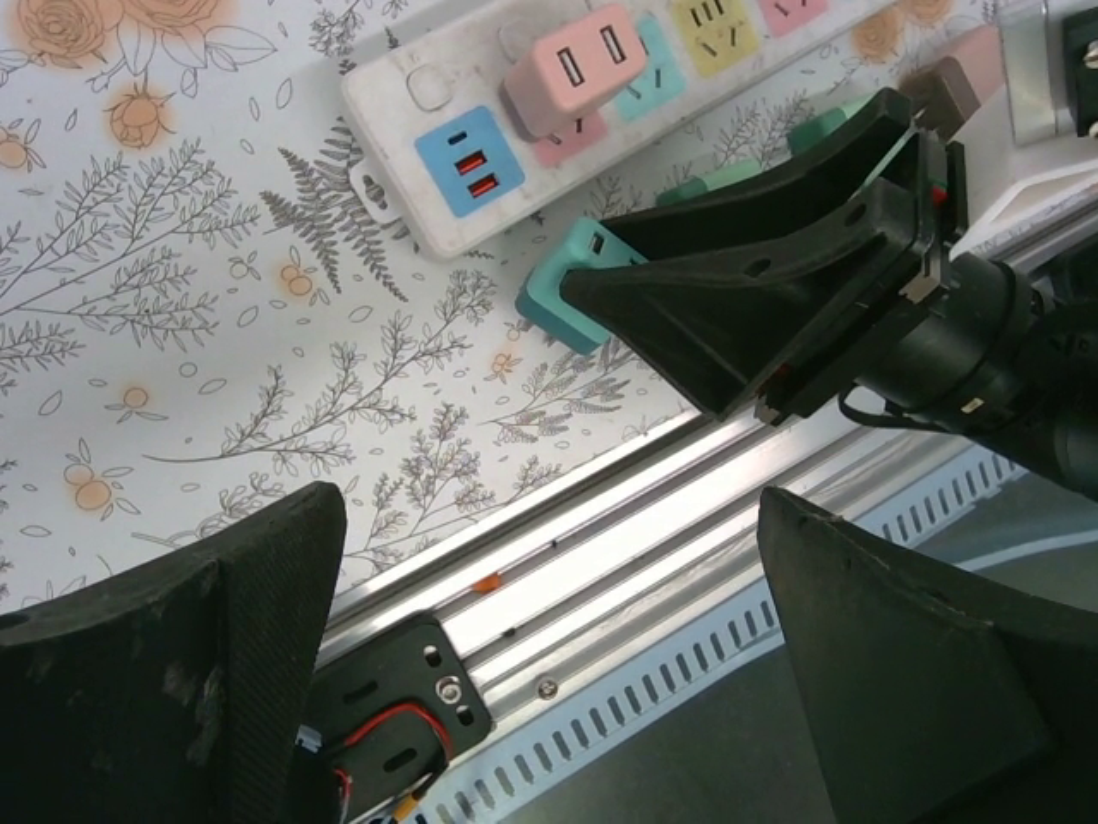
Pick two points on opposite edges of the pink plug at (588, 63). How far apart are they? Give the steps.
Real size ≈ 5.0 cm
Edge pixels: (512, 104), (638, 37)
Apparent size = sqrt((638 - 512)^2 + (104 - 37)^2) = 143 px
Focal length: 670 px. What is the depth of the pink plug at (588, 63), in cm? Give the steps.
Distance from the camera = focal length * real size / apparent size = 670 * 5.0 / 143 = 23.4 cm
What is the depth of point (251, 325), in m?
0.28
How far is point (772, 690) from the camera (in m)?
0.38
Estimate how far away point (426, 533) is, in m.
0.31
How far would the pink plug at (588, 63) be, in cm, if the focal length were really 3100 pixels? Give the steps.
Distance from the camera = focal length * real size / apparent size = 3100 * 5.0 / 143 = 108.4 cm
